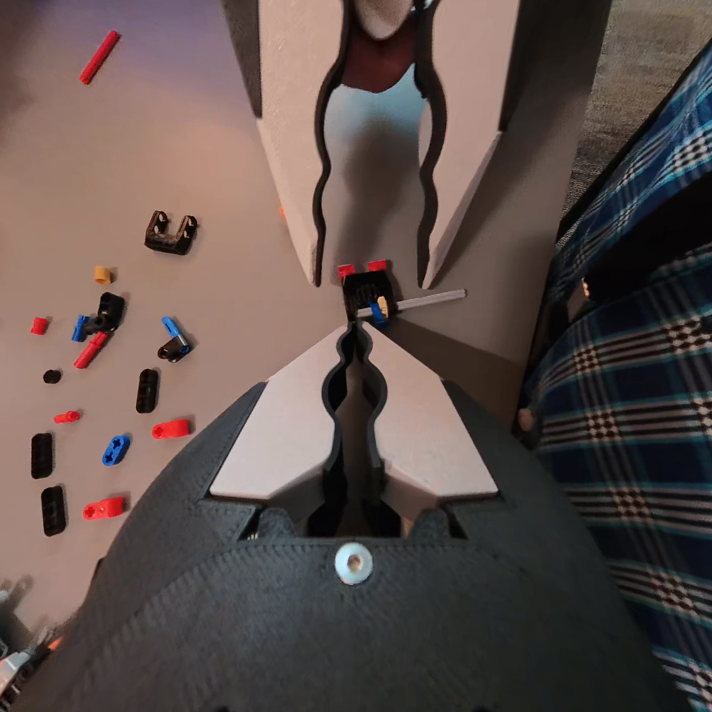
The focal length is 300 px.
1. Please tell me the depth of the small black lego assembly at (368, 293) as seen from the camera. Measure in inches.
5.9
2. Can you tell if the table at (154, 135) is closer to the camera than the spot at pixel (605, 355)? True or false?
false
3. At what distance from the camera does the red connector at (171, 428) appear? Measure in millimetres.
146
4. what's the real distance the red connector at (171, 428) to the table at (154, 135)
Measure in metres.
0.197
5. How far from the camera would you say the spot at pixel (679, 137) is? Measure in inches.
3.5
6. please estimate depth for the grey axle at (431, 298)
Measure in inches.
5.9
